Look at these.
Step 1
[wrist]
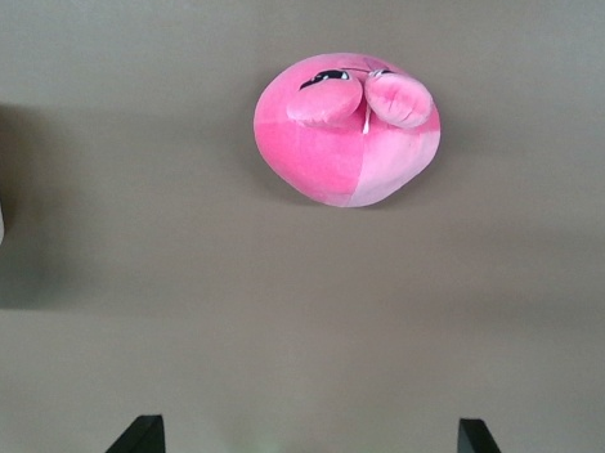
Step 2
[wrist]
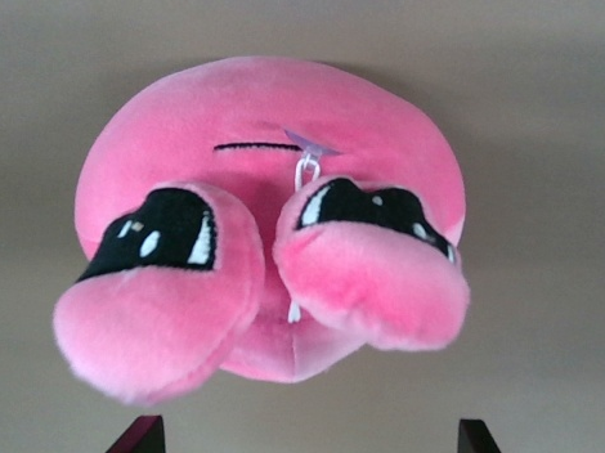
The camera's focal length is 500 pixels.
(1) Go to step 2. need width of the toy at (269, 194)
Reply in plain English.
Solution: For the toy at (269, 194), the width is 17.0 centimetres.
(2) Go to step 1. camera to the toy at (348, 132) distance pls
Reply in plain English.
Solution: Seen from the camera, the toy at (348, 132) lies at a depth of 41.4 centimetres.
